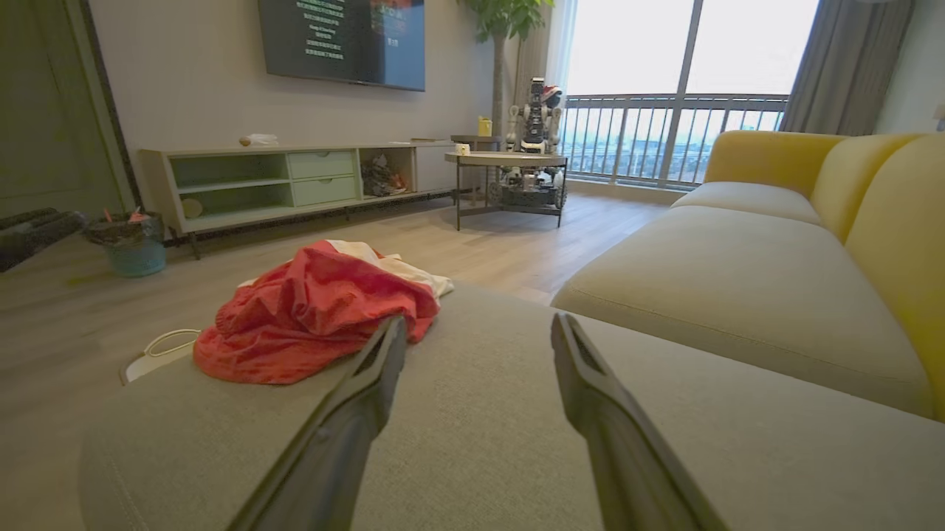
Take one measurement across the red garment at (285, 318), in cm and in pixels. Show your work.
Real span ≈ 24.7 cm
Opposite edges: (194, 349), (404, 279)
Apparent span = sqrt((404 - 194)^2 + (349 - 279)^2) = 221 px
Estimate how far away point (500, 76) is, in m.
3.381
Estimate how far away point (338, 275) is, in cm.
39.4
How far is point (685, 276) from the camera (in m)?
0.695
